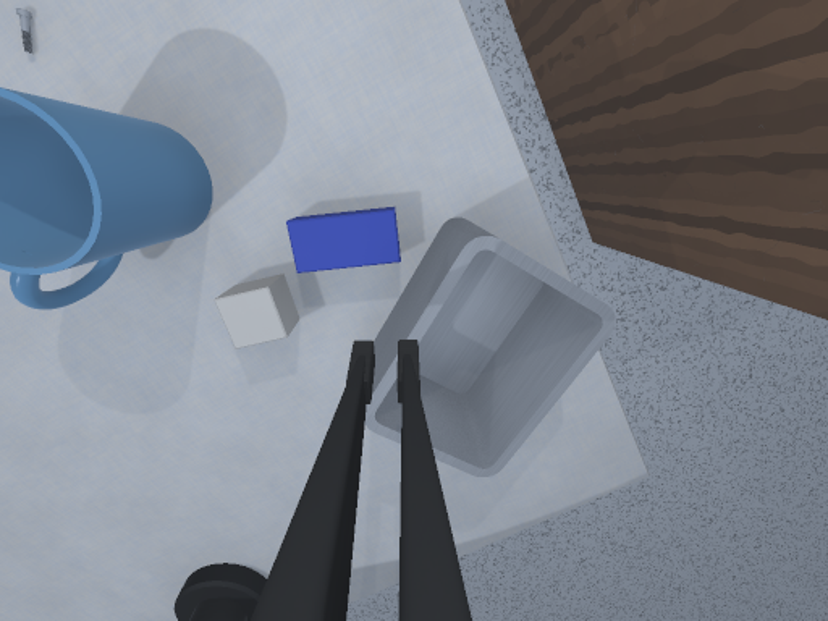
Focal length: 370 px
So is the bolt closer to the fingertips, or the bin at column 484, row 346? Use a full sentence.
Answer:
Relative to the fingertips, the closer of the bolt and the bin is the bin.
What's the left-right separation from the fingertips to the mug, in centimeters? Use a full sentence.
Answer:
Measured left/right from the fingertips, the mug sits 18.9 cm left.
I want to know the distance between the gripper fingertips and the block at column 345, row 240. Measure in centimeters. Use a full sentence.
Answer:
The distance from the fingertips to the block at column 345, row 240 is 10.5 cm.
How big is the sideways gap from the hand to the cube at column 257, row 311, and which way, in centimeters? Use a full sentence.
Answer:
The horizontal offset in the image from the tool tip to the cube at column 257, row 311 is 8.8 cm left.
